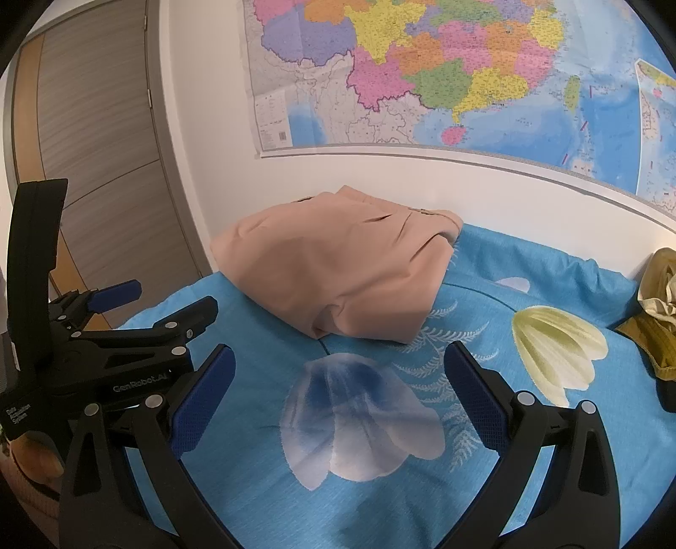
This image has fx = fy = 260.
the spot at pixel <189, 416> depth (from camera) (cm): 7
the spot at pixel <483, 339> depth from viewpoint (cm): 22
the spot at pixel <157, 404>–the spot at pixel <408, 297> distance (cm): 19
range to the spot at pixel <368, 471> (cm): 14
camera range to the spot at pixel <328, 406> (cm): 19
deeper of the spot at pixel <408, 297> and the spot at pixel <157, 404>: spot at pixel <408, 297>
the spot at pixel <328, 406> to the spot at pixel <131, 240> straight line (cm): 115
